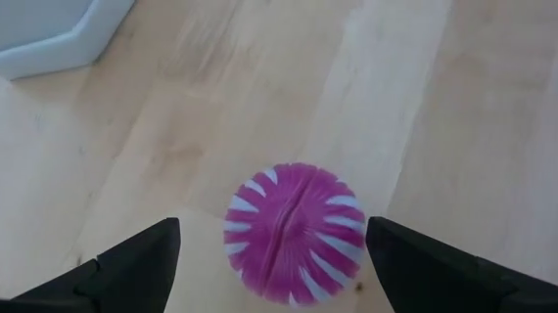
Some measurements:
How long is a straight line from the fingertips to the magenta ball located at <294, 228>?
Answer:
0.7 cm.
